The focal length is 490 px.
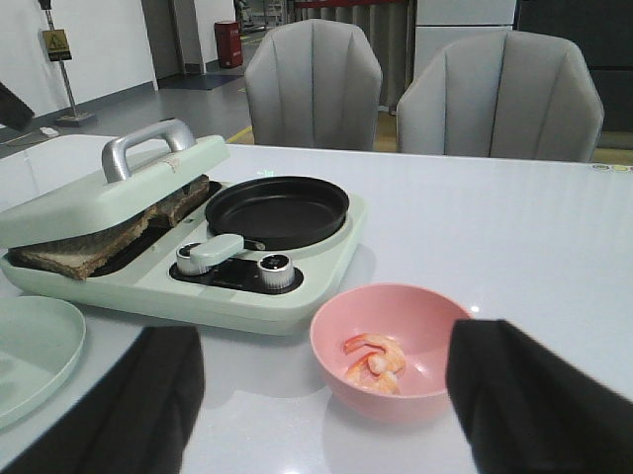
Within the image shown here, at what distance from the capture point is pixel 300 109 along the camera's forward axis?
6.049ft

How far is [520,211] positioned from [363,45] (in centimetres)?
121.1

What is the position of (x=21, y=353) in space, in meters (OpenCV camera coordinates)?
(-0.272, 0.119, 0.457)

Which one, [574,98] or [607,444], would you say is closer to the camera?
[607,444]

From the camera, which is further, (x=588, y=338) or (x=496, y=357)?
(x=588, y=338)

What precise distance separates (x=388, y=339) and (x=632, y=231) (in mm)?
402

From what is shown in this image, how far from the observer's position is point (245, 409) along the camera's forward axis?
1.294ft

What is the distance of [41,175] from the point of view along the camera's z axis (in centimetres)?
90.2

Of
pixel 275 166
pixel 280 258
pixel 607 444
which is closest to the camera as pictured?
pixel 607 444

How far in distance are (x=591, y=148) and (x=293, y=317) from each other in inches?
39.16

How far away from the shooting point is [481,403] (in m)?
0.09

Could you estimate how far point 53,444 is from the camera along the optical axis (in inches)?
2.69

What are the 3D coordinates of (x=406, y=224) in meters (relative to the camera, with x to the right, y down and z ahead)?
(0.126, -0.001, 0.665)

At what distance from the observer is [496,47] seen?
50.26 inches

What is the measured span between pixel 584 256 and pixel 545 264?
0.05 m

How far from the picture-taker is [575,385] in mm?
75

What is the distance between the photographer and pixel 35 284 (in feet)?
1.63

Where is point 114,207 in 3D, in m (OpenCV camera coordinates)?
(-0.181, -0.016, 0.444)

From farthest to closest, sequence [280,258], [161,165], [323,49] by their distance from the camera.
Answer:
[323,49]
[161,165]
[280,258]

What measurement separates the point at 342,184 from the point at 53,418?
533mm

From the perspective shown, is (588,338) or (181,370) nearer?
(181,370)

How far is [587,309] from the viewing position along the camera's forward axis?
489 mm

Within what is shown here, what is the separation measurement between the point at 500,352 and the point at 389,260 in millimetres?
499
